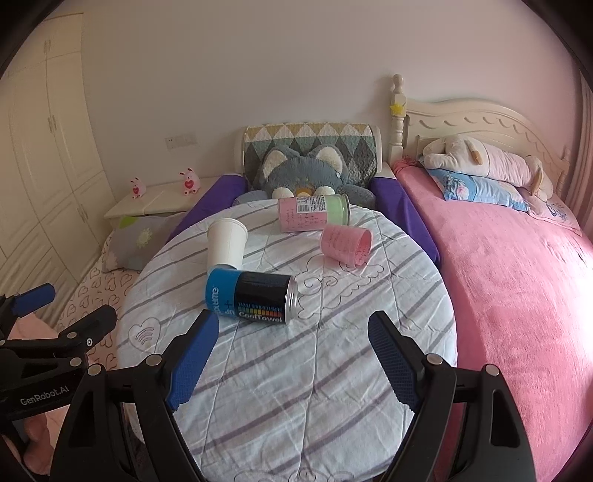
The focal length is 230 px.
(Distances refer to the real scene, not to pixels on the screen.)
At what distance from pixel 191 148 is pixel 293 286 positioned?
1.397 metres

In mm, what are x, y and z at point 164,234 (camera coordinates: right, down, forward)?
(-633, -97, 1004)

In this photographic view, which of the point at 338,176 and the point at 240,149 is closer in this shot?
the point at 338,176

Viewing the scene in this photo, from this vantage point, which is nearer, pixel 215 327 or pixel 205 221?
pixel 215 327

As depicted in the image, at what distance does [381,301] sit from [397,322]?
0.040m

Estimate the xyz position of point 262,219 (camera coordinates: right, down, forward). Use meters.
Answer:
(-0.064, -0.077, 0.496)

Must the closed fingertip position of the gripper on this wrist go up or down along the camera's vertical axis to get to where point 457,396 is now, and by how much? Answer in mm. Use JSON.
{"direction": "down", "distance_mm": 17}

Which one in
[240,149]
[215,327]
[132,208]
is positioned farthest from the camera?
[132,208]

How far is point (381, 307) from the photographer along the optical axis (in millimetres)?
298

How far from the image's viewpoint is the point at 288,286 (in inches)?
10.70

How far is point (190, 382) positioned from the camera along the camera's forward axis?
0.077 metres

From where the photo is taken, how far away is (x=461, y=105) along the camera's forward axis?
803 mm

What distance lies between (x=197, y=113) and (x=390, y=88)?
1123 millimetres

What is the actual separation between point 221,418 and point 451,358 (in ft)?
0.980

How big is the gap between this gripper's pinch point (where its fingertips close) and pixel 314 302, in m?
0.197

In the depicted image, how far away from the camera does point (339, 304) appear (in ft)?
1.025

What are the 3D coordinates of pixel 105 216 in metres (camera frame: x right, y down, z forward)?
(-1.386, -0.280, 1.263)

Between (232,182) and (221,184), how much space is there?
0.200 feet

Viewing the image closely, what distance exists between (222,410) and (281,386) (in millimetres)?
75

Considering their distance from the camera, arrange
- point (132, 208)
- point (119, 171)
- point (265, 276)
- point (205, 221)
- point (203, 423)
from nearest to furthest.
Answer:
point (203, 423) < point (265, 276) < point (205, 221) < point (132, 208) < point (119, 171)

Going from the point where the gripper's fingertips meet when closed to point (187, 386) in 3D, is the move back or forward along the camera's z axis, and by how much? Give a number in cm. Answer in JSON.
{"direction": "back", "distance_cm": 5.5}

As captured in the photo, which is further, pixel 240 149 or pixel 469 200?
pixel 240 149

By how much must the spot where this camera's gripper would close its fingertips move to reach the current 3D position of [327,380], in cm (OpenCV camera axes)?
(3.9, 10.6, 10.0)

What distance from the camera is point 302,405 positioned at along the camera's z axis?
0.210 m

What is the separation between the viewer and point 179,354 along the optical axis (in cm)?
7.7

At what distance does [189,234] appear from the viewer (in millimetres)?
478

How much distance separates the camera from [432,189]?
0.879 meters
